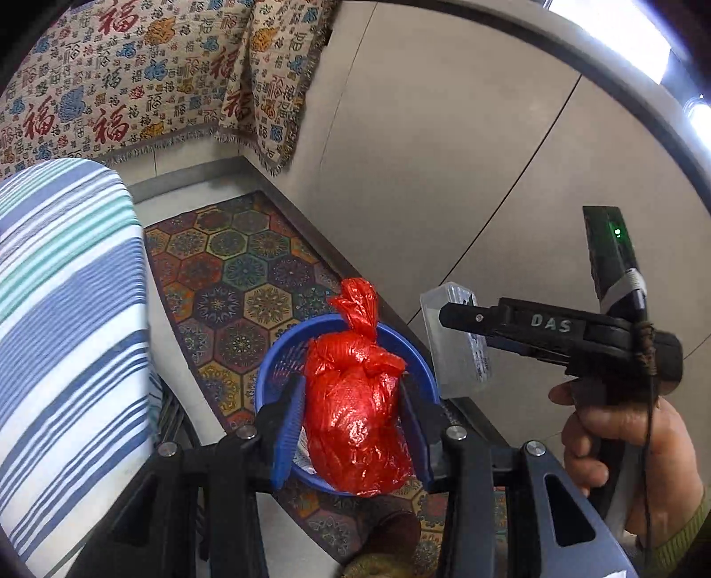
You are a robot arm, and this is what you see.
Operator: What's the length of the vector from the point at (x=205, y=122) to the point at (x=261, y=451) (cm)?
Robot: approximately 98.4 cm
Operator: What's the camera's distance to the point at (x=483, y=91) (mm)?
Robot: approximately 295 mm
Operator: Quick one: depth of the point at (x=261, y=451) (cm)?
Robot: approximately 6.9 cm
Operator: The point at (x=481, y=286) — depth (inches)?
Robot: approximately 17.9 in
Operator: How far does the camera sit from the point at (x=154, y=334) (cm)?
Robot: approximately 44.5 cm
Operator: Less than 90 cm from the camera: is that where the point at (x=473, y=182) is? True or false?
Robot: true
